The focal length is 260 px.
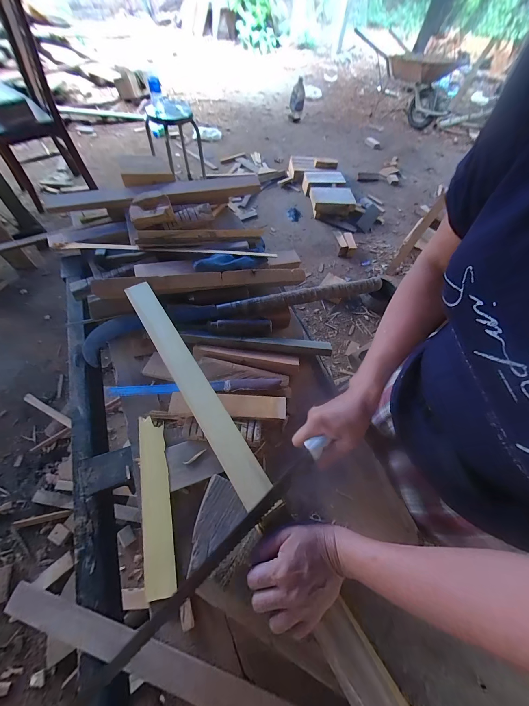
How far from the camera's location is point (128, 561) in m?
0.874

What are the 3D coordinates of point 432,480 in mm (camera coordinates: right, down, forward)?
(230, 173, 360)

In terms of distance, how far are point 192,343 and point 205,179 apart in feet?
7.043

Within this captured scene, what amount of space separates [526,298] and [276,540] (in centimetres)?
33.9

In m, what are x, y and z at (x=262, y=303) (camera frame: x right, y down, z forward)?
(-0.005, -0.105, 0.565)

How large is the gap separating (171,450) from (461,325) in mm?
440

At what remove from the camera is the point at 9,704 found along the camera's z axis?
0.734m

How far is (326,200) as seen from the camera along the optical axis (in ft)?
6.397

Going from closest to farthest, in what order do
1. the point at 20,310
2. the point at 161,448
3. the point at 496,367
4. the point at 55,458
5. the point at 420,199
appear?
the point at 496,367, the point at 161,448, the point at 55,458, the point at 20,310, the point at 420,199

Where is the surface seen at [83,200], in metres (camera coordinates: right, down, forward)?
(-1.401, -1.179, 2.038)

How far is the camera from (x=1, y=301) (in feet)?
4.758

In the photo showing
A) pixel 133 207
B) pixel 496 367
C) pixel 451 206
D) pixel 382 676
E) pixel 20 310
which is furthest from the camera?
pixel 20 310

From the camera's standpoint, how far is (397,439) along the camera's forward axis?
0.436 meters

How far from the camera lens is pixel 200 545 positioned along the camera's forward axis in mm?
338

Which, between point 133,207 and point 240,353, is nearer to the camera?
point 240,353

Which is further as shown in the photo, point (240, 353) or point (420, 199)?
point (420, 199)

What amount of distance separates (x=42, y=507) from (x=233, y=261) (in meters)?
1.134

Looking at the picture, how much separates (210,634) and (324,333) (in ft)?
4.183

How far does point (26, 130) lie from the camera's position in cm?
172.5

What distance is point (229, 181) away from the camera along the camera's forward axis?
2.148 m

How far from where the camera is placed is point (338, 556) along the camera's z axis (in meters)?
0.297

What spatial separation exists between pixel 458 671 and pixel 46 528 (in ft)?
3.974

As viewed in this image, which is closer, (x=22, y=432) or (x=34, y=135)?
(x=22, y=432)
